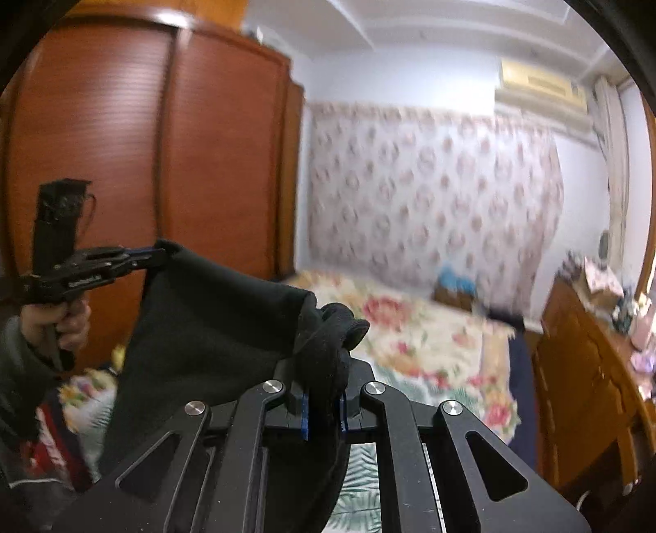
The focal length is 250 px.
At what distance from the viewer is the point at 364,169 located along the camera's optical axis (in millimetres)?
2004

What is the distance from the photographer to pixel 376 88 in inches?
67.86

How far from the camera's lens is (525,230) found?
144.1 centimetres

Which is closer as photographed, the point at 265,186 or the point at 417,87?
the point at 265,186

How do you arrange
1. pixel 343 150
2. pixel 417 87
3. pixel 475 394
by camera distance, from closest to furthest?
1. pixel 475 394
2. pixel 417 87
3. pixel 343 150

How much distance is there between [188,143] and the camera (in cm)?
84.9

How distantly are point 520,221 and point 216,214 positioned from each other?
2.04 metres

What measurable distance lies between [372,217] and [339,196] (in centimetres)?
35.7

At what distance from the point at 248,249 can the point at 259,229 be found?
5.12 inches

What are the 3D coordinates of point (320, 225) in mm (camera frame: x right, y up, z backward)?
(3, 443, -2375)

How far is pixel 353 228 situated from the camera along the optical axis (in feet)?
7.27

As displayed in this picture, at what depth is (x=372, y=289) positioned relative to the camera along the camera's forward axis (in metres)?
1.53

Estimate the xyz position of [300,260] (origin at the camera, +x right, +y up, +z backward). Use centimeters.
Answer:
(-19.8, 12.8, -259.8)

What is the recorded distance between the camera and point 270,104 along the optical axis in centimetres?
114.7

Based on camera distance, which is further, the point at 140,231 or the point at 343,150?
the point at 343,150

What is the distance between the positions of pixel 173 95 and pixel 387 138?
5.411 feet

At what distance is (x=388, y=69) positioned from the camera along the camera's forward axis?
161.2 centimetres

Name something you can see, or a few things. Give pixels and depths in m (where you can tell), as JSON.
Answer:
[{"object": "cluttered wooden dresser", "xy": [591, 369]}, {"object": "wooden wardrobe", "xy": [144, 156], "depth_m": 0.719}, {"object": "bed", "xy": [414, 340], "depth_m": 1.072}, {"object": "black garment", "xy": [213, 328]}]
